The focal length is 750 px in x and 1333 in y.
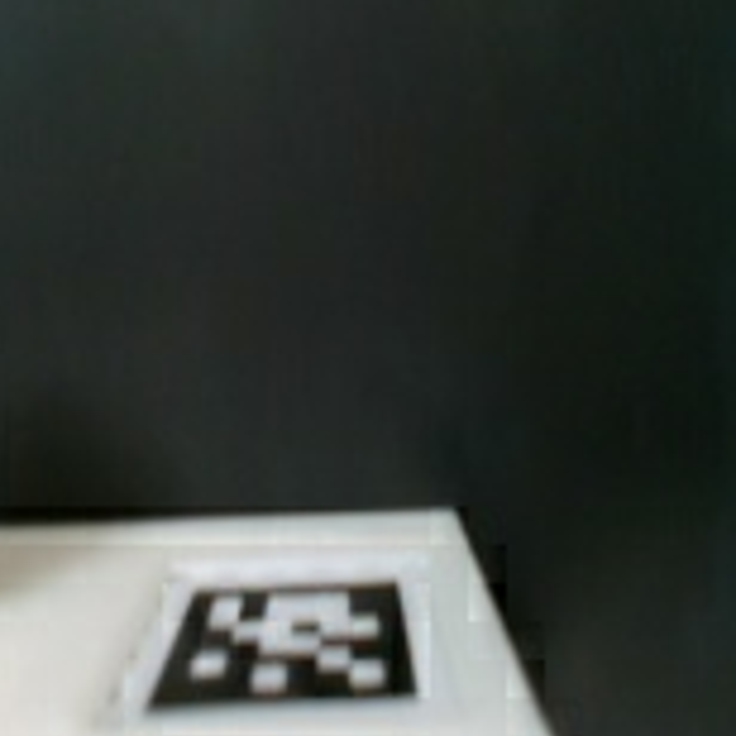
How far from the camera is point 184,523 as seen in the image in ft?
0.296

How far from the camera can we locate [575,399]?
89 mm

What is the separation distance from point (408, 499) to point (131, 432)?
0.033 m

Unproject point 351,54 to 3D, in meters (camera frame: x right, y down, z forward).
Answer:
(-0.002, -0.019, 0.084)

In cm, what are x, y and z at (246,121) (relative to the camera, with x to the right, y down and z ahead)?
(-1.4, -1.5, 8.5)

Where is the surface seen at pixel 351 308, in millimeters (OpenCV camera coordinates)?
(-2, -4, 87)

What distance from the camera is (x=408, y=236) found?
0.284 ft

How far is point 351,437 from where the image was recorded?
8.9 centimetres

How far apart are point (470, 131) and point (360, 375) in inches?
0.79

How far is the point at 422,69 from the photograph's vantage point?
85 mm

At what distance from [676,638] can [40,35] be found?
3.31 inches

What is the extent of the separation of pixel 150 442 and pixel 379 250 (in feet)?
0.098

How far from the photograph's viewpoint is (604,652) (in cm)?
9.3

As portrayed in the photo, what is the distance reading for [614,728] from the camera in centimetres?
9.4

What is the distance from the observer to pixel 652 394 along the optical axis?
8.9 centimetres

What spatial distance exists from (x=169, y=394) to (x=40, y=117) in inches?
0.87

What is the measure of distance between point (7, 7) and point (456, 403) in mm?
56

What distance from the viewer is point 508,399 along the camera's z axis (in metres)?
0.089
